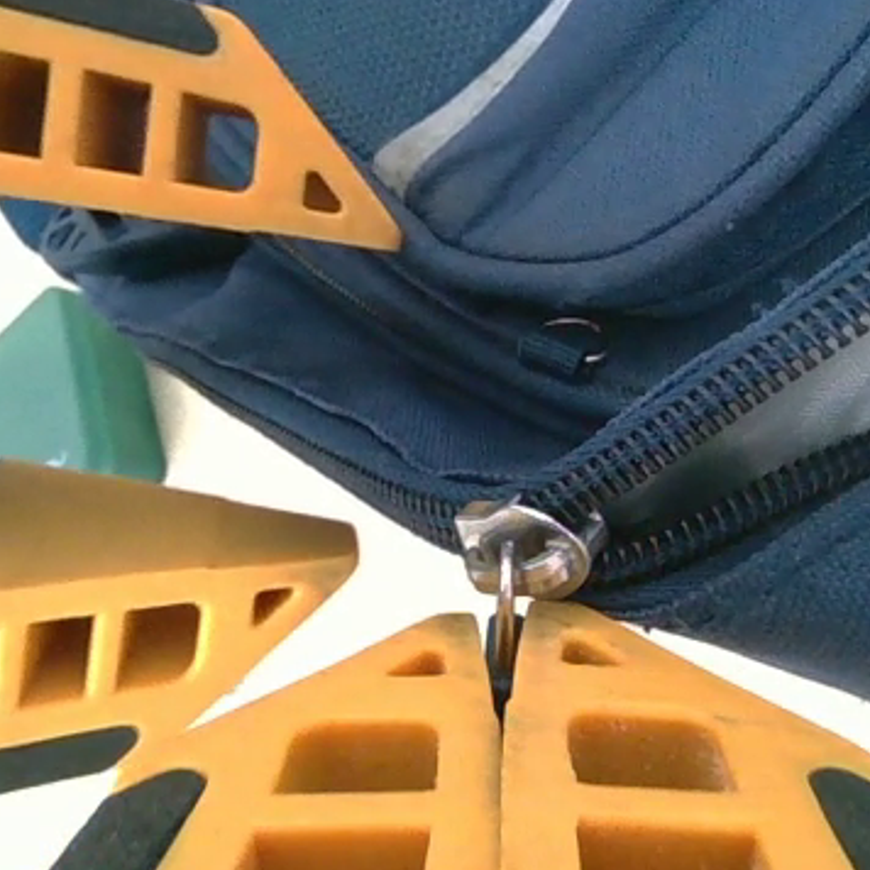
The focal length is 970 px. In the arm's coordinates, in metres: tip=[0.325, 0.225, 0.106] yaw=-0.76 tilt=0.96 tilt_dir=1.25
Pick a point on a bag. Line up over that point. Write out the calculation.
Bag: at (810, 96)
Spot straight below the gripper: (616, 664)
Offset right in the picture ≈ 0.033 m
Offset up in the picture ≈ 0.059 m
Picture right, in the arm's axes = (cos(yaw), sin(yaw)) = (cos(-0.76), sin(-0.76)) = (0.725, -0.689)
Picture up, in the arm's axes = (-sin(yaw), cos(yaw)) = (0.689, 0.725)
Move = offset right × picture right + offset up × picture up = 0.033 × (0.725, -0.689) + 0.059 × (0.689, 0.725) = (0.065, 0.020) m
Goal = tip + move = (0.325, 0.225) + (0.065, 0.020) = (0.390, 0.245) m
Distance to move = √(0.065² + 0.020²) = 0.068 m
Lined up to begin with (within 0.02 m)? 0.068 ≥ 0.02, so no
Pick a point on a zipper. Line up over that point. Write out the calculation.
Zipper: at (680, 453)
Spot straight below the gripper: (616, 664)
Offset right in the picture ≈ 0.022 m
Offset up in the picture ≈ 0.016 m
Picture right, in the arm's axes = (cos(yaw), sin(yaw)) = (cos(-0.76), sin(-0.76)) = (0.725, -0.689)
Picture up, in the arm's axes = (-sin(yaw), cos(yaw)) = (0.689, 0.725)
Move = offset right × picture right + offset up × picture up = 0.022 × (0.725, -0.689) + 0.016 × (0.689, 0.725) = (0.027, -0.004) m
Goal = tip + move = (0.325, 0.225) + (0.027, -0.004) = (0.352, 0.221) m
Distance to move = √(0.027² + (-0.004)²) = 0.027 m
Lined up to begin with (within 0.02 m)? 0.027 ≥ 0.02, so no
